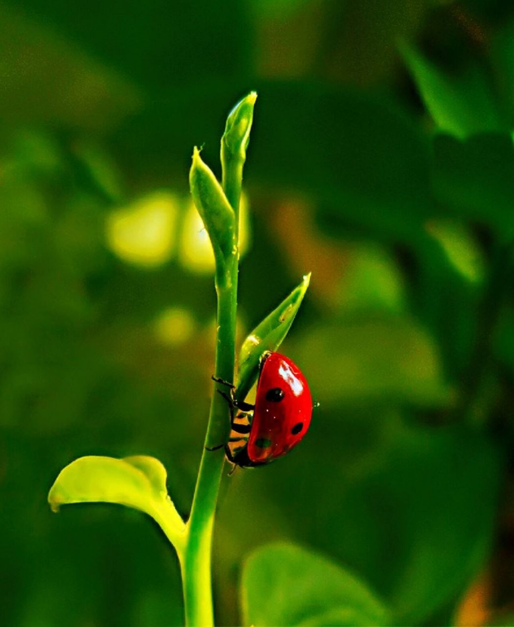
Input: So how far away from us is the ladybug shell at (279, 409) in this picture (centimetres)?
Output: 7.2
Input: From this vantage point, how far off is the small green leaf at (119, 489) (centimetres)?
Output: 6.0
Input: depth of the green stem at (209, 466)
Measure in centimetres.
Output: 5.7
